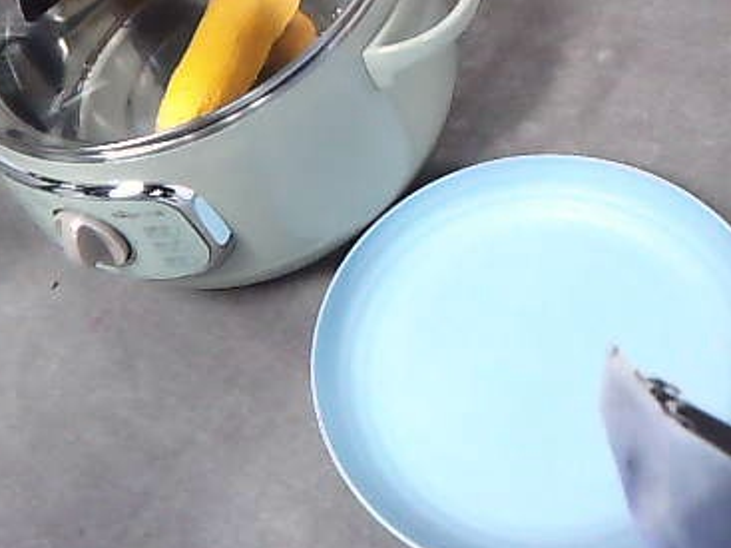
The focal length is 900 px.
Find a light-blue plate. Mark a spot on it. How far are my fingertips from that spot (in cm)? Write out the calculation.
Where the fingertips would meet: at (301, 391), depth ≈ 13.4 cm
Light-blue plate: at (475, 315), depth ≈ 42.3 cm
Ahead = object depth − fingertip depth = 42.3 − 13.4 = 28.9 cm
Right of the fingertips ≈ 8.1 cm
Down from the fingertips ≈ 2.0 cm
Straight-line distance = √(ahead² + right² + down²) = √(28.9² + 8.1² + 2.0²) = 30.1 cm
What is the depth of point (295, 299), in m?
0.47
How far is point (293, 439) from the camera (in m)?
0.42
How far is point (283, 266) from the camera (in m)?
0.44
